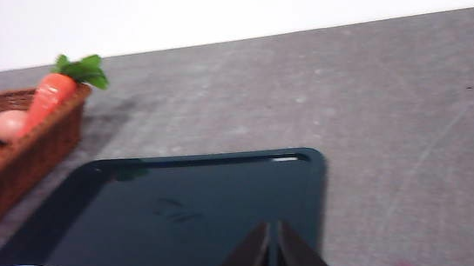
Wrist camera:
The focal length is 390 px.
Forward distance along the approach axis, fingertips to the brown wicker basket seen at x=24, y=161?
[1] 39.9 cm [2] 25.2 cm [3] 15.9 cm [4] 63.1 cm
[2] 25.2 cm
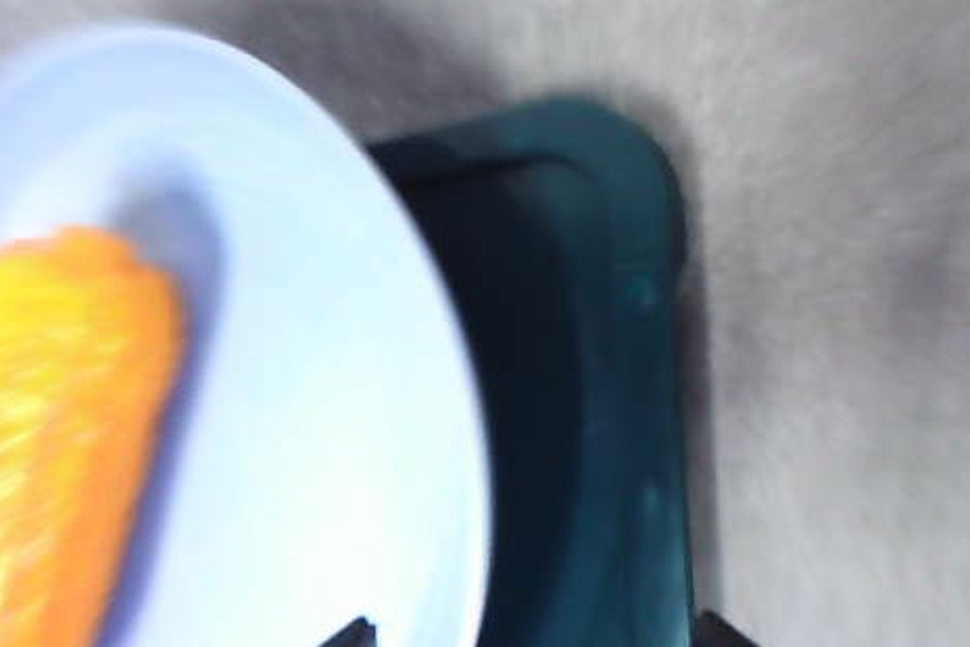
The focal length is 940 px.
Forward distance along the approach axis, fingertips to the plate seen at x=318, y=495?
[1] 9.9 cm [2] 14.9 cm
[1] 9.9 cm
